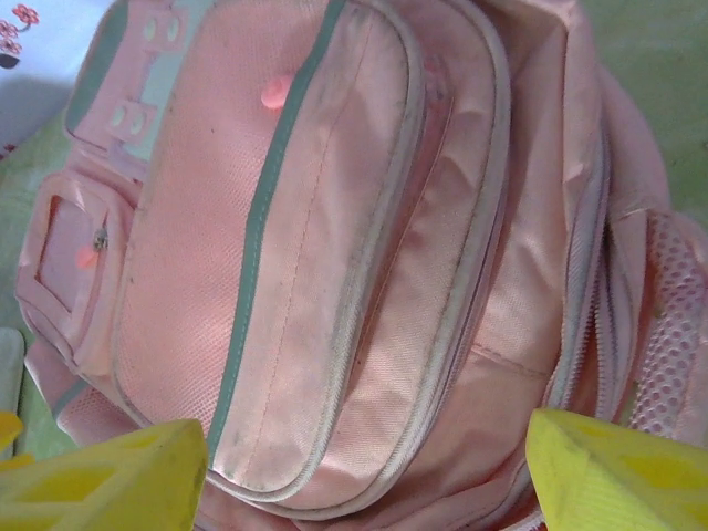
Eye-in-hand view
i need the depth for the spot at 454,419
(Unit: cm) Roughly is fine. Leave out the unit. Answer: 16
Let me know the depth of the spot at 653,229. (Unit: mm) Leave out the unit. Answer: 136
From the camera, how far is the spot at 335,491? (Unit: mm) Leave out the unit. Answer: 176
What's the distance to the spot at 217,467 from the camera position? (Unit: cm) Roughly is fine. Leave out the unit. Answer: 19
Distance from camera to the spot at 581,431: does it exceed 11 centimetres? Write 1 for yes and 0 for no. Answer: 0
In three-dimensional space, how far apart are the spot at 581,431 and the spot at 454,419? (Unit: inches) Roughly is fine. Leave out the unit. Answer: 4
